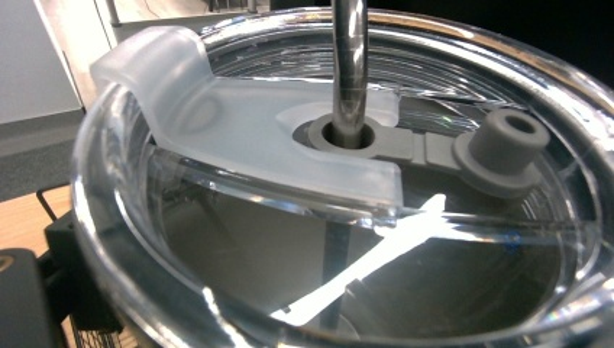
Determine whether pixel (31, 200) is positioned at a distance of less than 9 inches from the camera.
No

